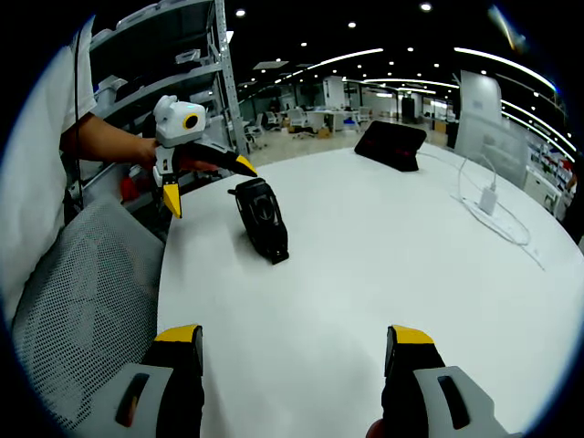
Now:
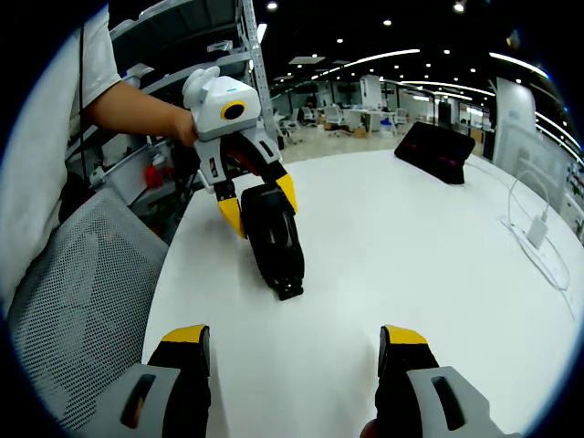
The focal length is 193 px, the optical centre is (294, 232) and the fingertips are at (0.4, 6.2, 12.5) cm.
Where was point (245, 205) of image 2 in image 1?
[240, 196]
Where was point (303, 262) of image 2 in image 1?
[287, 236]
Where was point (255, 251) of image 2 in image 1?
[250, 229]
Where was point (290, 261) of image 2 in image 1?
[278, 233]
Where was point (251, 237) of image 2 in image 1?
[244, 219]
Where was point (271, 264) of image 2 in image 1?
[264, 236]
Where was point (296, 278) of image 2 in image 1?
[283, 245]
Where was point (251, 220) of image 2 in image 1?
[245, 205]
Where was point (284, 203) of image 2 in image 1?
[270, 190]
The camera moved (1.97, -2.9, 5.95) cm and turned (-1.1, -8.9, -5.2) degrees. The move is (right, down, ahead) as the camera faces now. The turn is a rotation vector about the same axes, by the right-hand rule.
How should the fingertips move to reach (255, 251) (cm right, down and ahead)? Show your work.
Same point in image 1: (250, 229)
Lens distortion: small
Corrected for the turn = (250, 229) rotated by (1.1, 8.9, 5.2) degrees = (281, 223)
Parallax in y = 223 - 251 = -28 px
Pixels from centre = 223 - 232 = -9 px
Depth = (focal length × move down - pixels from centre × move ahead) / parallax = (193 × (-2.9) - (-9) × 5.95) / (-28) = (-559.7 - (-53.55)) / (-28) = -506.15 / (-28) = 18.1 cm
Right of the camera = (x - centre x) × depth / focal length = (255 - 294) × 18.1 / 193 = -3.7 cm
Down from the camera = (y - centre y) × depth / focal length = (251 - 232) × 18.1 / 193 = 1.8 cm
From the fingertips = (right, down, depth) - fingertips = (-3.7, 1.8, 18.1) - (0.4, 6.2, 12.5) = (-4.1, -4.4, 5.6) cm
Between the fingers? no
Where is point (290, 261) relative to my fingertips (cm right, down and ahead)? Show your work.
Same point in image 1: (278, 233)
Lens distortion: small
Corrected for the turn = (278, 233) rotated by (1.1, 8.9, 5.2) degrees = (308, 229)
Parallax in y = 229 - 261 = -32 px
Pixels from centre = 229 - 232 = -3 px
Depth = (focal length × move down - pixels from centre × move ahead) / parallax = (193 × (-2.9) - (-3) × 5.95) / (-32) = (-559.7 - (-17.85)) / (-32) = -541.85 / (-32) = 16.9 cm
Right of the camera = (x - centre x) × depth / focal length = (290 - 294) × 16.9 / 193 = -0.4 cm
Down from the camera = (y - centre y) × depth / focal length = (261 - 232) × 16.9 / 193 = 2.5 cm
From the fingertips = (right, down, depth) - fingertips = (-0.4, 2.5, 16.9) - (0.4, 6.2, 12.5) = (-0.8, -3.7, 4.4) cm
Between the fingers? no
